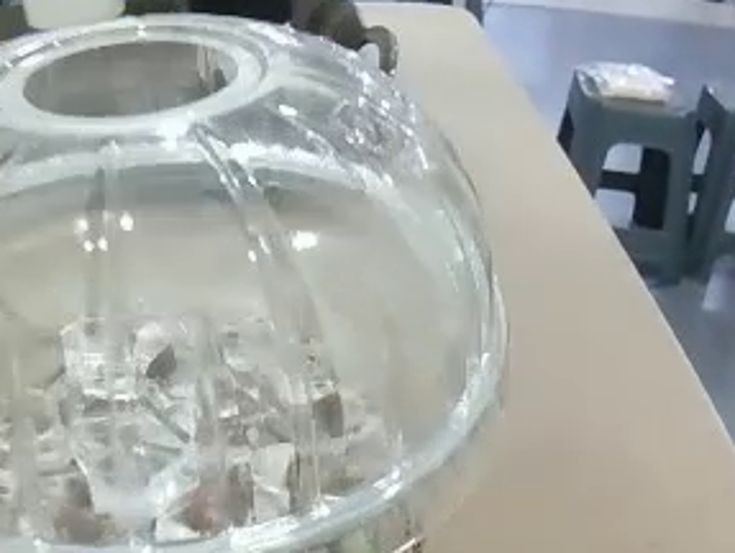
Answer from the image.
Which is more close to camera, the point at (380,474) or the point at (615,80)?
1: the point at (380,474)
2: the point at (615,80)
1
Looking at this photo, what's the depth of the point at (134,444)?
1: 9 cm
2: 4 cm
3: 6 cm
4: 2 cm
1
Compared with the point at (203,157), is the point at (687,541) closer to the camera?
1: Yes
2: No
2
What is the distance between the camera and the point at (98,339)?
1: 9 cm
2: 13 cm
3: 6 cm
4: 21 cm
1
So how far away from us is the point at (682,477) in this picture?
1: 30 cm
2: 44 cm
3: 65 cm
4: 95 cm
1
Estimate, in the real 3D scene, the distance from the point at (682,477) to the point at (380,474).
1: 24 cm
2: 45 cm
1
